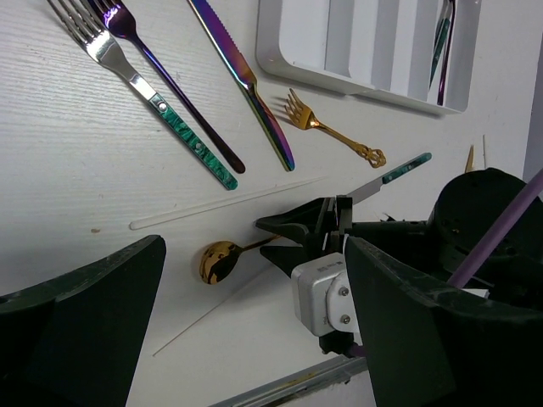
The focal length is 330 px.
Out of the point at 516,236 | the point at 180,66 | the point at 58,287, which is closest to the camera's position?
the point at 58,287

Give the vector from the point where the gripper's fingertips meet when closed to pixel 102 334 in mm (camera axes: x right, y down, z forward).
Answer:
(-42, 21, -53)

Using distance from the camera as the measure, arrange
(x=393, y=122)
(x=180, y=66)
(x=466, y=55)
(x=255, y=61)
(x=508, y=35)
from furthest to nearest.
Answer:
(x=508, y=35) > (x=466, y=55) > (x=393, y=122) > (x=255, y=61) > (x=180, y=66)

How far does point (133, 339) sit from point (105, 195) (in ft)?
0.630

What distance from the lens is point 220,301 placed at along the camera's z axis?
1.164 ft

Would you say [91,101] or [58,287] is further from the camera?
[91,101]

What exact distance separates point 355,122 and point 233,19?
0.195 m

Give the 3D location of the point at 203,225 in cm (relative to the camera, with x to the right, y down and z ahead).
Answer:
(-6.2, 1.9, 33.2)

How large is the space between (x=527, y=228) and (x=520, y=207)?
0.026m

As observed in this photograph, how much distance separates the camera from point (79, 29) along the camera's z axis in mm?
251

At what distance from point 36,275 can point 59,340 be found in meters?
0.228

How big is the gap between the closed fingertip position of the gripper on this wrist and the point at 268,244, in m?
0.231

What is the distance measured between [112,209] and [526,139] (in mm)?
828

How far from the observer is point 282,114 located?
0.363 metres

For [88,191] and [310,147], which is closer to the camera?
[88,191]

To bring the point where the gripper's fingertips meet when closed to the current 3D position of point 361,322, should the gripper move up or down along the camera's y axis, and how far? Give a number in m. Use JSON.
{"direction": "down", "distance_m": 0.027}

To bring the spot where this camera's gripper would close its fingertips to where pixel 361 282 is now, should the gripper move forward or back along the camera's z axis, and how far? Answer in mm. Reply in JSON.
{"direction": "back", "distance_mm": 22}

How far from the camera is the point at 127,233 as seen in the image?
0.962 feet

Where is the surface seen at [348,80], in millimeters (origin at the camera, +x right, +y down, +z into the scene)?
(88, -133, 350)

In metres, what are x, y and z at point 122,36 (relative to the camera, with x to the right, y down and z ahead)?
(-0.116, -0.138, 0.267)

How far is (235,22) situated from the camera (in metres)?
0.319

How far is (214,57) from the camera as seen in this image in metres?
0.312

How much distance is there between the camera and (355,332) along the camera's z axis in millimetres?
226

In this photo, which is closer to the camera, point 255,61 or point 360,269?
point 360,269

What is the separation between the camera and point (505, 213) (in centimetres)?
17.2

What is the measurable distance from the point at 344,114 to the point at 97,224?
30.2 centimetres

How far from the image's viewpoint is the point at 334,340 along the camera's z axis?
0.668 feet
